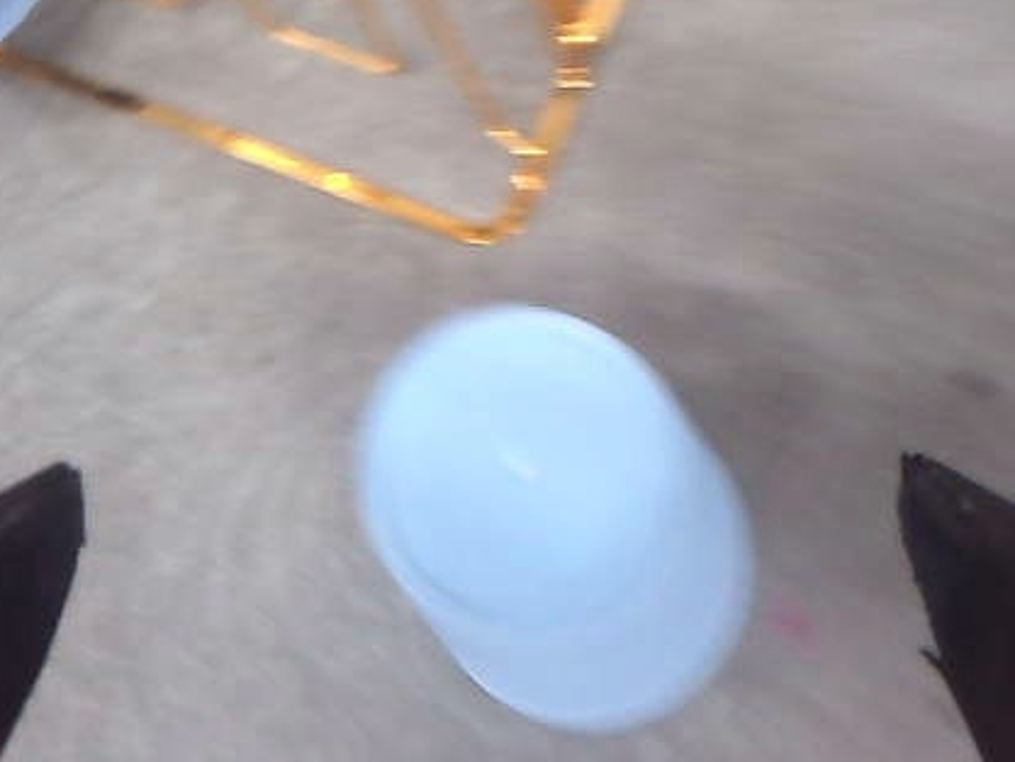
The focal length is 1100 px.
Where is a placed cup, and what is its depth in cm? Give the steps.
Pixel: (553, 514)
Opposite edges: (424, 614), (685, 418)
Size in pixels = √((685 − 424)² + (614 − 418)²) = 326 px
True size ≈ 5.5 cm
Distance from the camera = focal length × true size ÷ size in pixels = 1100 × 5.5 ÷ 326 = 18.6 cm
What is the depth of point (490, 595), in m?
0.182
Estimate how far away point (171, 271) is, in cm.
33.7
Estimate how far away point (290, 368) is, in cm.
31.8
